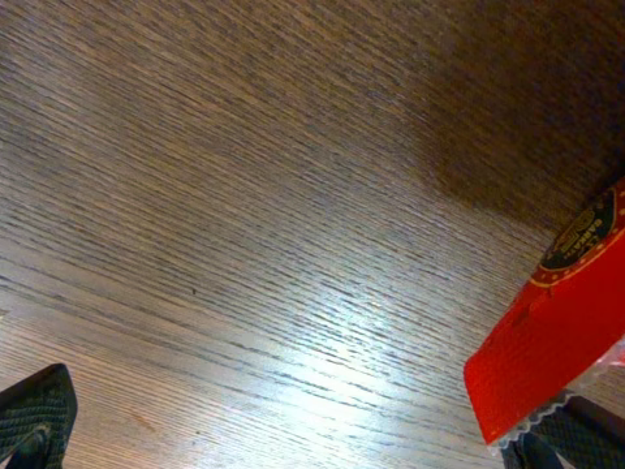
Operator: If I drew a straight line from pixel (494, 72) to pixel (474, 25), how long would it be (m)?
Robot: 0.012 metres
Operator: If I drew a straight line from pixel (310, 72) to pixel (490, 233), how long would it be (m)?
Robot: 0.066 metres
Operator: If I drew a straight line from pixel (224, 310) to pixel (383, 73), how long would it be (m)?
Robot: 0.081 metres
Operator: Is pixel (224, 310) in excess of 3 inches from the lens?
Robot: yep
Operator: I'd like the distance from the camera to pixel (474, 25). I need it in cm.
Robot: 9.3 centimetres
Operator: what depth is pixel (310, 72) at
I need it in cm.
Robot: 9.6 centimetres
